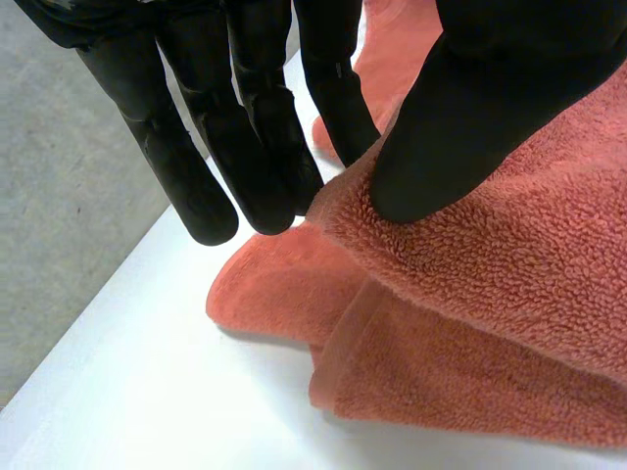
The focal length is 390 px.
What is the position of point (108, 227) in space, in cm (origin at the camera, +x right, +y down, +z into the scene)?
(-32.9, -1.7, 61.1)

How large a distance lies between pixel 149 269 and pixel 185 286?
0.449 feet

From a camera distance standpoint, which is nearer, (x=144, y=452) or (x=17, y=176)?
(x=144, y=452)

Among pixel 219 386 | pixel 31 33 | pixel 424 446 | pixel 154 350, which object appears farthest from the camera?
pixel 31 33

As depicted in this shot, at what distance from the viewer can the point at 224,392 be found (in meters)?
0.29

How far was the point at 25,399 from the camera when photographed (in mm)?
525

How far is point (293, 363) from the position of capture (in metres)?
0.26

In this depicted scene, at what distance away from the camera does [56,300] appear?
1.901 feet

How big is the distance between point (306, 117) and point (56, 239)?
16.24 inches

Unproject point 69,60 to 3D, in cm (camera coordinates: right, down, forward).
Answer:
(-35.5, -25.8, 55.1)

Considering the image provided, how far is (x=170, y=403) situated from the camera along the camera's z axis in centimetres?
31.9

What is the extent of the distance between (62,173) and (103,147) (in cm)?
7.1

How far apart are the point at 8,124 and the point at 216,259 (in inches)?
14.51

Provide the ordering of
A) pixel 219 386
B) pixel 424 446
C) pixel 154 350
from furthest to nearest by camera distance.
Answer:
pixel 154 350 > pixel 219 386 > pixel 424 446

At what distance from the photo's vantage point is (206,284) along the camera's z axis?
1.329 feet

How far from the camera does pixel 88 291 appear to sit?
60.6 centimetres

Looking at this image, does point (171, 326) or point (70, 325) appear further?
point (70, 325)

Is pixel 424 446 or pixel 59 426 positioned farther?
pixel 59 426

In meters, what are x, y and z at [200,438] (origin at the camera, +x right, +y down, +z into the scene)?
(-0.082, 0.144, 0.274)

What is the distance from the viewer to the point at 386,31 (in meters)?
0.50

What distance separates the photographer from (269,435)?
0.785ft

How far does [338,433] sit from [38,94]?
60.1 centimetres

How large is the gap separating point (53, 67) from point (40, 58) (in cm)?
1.6
